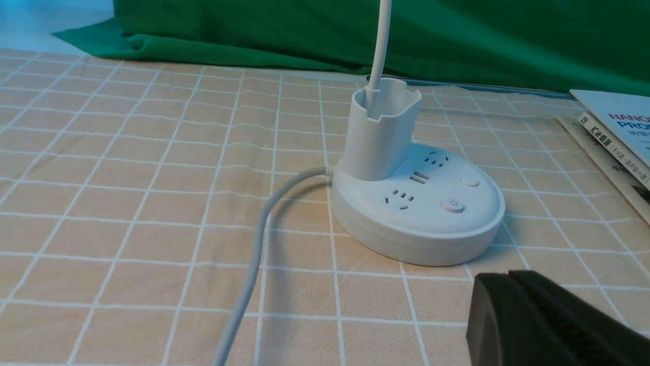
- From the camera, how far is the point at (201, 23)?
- About 63.1 cm.
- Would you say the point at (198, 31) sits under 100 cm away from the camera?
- Yes.
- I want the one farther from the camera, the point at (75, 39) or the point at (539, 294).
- The point at (75, 39).
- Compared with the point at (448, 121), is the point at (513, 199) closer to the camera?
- Yes.
